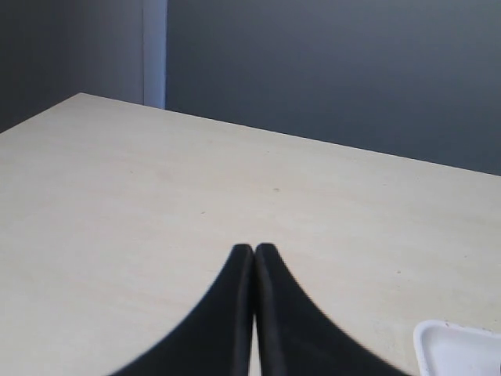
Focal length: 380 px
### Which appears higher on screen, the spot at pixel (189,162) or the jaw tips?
The spot at pixel (189,162) is higher in the picture.

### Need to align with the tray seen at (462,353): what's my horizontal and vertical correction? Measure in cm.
The horizontal and vertical correction to target the tray seen at (462,353) is 18.3 centimeters right and 19.4 centimeters down.

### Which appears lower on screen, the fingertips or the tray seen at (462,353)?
In the image, the tray seen at (462,353) appears lower than the fingertips.

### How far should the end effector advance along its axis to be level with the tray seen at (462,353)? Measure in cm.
The along-axis distance from the fingertips to the tray seen at (462,353) works out to 15.9 centimeters.

